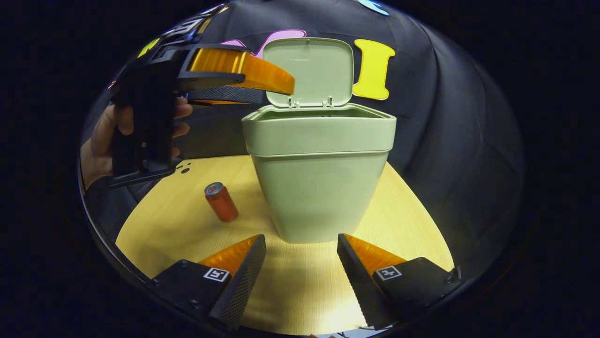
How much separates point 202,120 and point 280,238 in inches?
23.86

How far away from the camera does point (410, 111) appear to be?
448mm

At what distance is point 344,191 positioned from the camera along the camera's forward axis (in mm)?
200

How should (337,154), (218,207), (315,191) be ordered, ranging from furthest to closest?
(218,207)
(315,191)
(337,154)

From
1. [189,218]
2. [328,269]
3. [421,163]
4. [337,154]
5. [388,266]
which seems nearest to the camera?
[388,266]

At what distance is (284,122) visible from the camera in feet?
0.462

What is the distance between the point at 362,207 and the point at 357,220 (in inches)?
1.69

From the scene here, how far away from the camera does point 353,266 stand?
0.282 ft

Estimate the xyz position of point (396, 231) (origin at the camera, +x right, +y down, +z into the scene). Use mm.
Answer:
(238, 160, 288)

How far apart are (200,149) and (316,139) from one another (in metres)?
0.742

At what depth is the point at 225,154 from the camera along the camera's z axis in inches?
26.99

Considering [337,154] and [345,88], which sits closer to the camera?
[337,154]

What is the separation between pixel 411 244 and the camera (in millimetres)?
245

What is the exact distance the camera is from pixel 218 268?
7.2 centimetres

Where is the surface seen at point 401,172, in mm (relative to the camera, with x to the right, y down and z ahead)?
(545, -12, 680)

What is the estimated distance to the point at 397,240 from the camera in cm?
26.5

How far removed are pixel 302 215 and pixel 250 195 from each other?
28.4 cm

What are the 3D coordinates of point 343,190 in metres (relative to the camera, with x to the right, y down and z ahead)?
(0.060, 0.025, 0.199)

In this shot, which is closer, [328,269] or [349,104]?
[328,269]

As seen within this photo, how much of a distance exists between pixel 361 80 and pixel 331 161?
0.455 meters

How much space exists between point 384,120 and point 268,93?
245mm

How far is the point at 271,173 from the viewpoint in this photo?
0.182m
